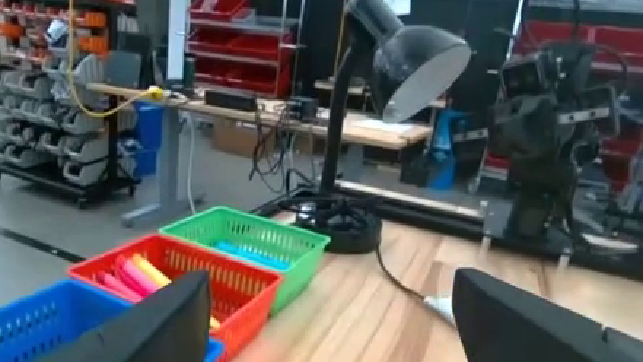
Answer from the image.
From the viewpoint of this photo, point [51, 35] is 264 cm away.
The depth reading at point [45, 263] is 215 cm.
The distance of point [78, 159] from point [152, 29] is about 92 cm.
